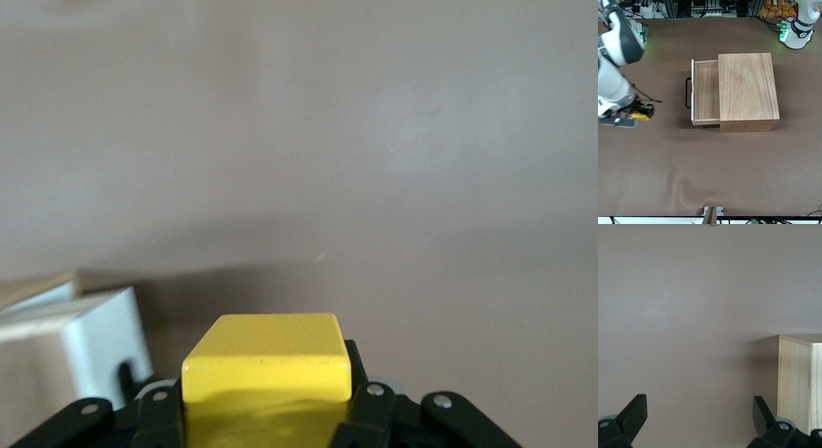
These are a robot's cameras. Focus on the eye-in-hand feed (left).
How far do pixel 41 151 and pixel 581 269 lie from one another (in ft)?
2.179

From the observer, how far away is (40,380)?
0.280 metres

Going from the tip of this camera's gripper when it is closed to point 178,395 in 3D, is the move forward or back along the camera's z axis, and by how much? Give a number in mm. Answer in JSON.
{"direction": "back", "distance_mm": 48}

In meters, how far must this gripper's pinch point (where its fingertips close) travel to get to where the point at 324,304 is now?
0.285

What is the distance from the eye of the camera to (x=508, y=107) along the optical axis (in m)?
0.405

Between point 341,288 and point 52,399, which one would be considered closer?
point 52,399

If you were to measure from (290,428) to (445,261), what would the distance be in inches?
14.47

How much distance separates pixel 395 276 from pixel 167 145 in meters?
0.314

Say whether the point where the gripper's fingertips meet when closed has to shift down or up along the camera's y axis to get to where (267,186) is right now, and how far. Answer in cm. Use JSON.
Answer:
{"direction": "up", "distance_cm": 10.6}

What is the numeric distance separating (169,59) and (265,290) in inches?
11.64

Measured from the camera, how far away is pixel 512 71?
0.400 meters

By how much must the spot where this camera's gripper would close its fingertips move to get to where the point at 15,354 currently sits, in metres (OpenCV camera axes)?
(-0.211, 0.041, 0.114)

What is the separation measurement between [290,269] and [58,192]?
0.987ft

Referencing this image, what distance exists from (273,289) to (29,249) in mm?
313

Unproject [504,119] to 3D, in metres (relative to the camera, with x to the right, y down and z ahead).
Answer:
(0.231, -0.121, 0.407)

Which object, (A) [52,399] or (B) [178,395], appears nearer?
(B) [178,395]

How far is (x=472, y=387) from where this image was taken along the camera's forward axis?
447mm

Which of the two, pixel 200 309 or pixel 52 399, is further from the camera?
pixel 200 309

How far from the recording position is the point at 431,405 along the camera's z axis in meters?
0.106

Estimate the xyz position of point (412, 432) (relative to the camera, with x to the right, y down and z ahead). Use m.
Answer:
(0.032, 0.059, 0.102)

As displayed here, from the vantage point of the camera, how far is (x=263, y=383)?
0.106 meters

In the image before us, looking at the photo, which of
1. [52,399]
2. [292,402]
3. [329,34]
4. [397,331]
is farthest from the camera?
[397,331]

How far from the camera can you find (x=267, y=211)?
0.434 meters

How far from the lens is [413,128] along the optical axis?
41.3cm

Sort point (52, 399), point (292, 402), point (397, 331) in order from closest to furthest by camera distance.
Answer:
1. point (292, 402)
2. point (52, 399)
3. point (397, 331)

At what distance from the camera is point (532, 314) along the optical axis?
1.419 feet

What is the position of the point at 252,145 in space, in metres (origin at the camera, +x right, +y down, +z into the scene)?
(-0.057, -0.093, 0.425)
